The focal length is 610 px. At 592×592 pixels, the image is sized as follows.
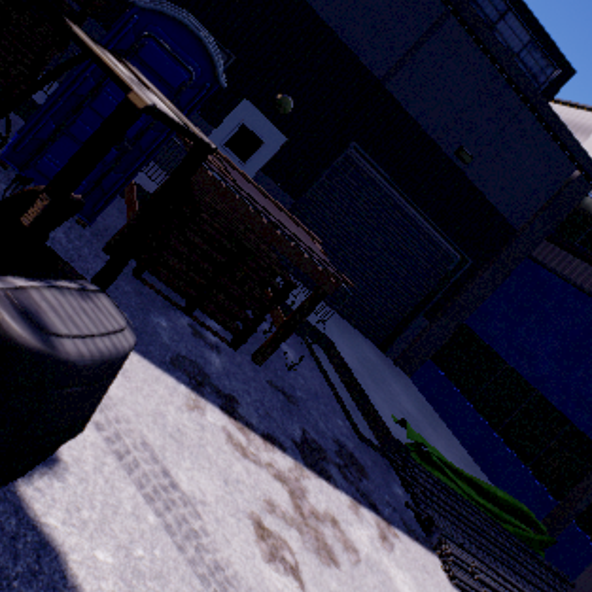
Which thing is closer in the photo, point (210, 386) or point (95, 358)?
point (95, 358)

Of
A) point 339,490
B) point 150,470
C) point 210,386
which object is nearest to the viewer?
point 150,470

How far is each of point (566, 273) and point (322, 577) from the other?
12.9 m

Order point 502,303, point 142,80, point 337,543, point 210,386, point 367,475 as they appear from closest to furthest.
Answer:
point 142,80
point 337,543
point 210,386
point 367,475
point 502,303

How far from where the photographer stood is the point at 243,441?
676cm

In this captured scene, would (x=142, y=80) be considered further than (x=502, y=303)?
No

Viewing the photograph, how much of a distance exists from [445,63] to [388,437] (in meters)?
8.91

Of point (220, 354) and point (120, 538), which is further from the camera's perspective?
point (220, 354)

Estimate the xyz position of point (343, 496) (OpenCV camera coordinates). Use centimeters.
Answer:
(53, 229, 787)

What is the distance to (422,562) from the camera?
831 centimetres

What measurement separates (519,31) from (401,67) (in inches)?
246

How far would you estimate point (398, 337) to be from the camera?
1735 centimetres

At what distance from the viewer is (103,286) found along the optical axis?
353cm

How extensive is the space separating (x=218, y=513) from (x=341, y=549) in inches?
74.8

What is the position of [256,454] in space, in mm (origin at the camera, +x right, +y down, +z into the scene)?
(-441, 1587, 6776)

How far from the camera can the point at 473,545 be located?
10.2m

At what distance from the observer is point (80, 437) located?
15.0 ft

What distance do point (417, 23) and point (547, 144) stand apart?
5128 millimetres

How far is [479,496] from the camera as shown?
470 inches

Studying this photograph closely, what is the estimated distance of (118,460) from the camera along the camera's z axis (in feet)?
15.5

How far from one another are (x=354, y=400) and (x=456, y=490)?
2159 mm

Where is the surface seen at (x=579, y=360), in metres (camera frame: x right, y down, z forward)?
(6.50, 1.31, 14.92)

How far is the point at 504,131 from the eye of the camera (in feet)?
50.7
